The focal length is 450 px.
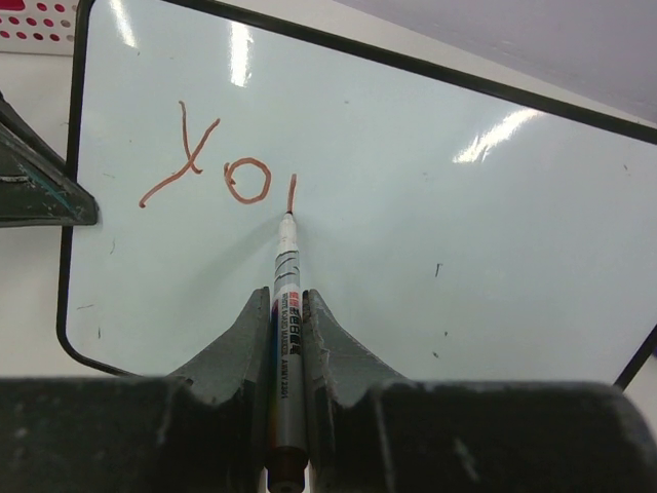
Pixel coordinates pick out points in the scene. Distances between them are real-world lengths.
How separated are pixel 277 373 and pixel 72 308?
203mm

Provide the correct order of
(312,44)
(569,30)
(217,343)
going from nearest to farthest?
(217,343), (312,44), (569,30)

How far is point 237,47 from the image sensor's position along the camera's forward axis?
7.08 inches

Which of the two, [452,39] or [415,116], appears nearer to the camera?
[415,116]

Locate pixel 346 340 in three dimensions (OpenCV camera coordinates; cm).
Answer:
(0.4, 2.1, 9.9)

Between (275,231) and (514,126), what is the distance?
10.7cm

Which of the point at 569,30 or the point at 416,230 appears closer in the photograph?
the point at 416,230

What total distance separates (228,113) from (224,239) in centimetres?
6.0

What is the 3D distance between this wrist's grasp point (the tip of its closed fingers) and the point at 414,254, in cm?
7.1

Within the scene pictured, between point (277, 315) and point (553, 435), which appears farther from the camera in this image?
point (277, 315)

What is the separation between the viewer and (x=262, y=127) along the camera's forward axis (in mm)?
190

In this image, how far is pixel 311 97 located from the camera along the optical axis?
18.1 cm

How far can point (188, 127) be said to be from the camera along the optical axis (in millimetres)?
197

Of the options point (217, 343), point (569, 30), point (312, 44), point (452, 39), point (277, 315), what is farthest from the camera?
point (452, 39)

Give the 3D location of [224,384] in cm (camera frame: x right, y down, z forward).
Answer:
(-1.7, 2.3, 7.2)

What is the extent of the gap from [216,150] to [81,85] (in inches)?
2.82

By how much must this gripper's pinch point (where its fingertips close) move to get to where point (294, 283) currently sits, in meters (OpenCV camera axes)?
(0.002, -0.004, 0.005)

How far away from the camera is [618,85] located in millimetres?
510

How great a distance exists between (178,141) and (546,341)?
18.6 cm

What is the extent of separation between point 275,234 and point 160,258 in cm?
6.7

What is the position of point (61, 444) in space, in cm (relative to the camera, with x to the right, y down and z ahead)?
(-1.9, 1.4, 3.0)

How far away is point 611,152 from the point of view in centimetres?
16.7

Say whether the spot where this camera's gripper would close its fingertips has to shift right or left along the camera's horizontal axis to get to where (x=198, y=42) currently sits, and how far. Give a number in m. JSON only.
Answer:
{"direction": "left", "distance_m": 0.041}

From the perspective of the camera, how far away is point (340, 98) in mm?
179

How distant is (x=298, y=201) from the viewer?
0.653ft

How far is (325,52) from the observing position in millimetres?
174

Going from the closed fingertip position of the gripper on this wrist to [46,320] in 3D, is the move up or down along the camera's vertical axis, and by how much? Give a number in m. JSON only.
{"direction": "down", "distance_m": 0.034}
